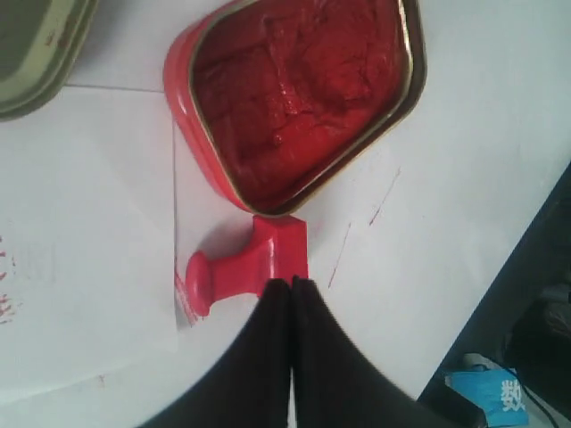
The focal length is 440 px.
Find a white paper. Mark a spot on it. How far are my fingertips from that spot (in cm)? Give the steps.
Where the fingertips would meet: at (290, 311), depth ≈ 12.0 cm
White paper: at (87, 211), depth ≈ 15.5 cm
Forward = object depth − fingertip depth = 15.5 − 12.0 = 3.5 cm
Right of the fingertips ≈ -7.0 cm
Down from the fingertips ≈ -2.6 cm
Distance = √(forward² + right² + down²) = √(3.5² + (-7.0)² + (-2.6)²) = 8.2 cm
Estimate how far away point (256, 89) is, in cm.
18.1
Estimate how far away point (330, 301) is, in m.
0.251
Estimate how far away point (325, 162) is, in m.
0.209
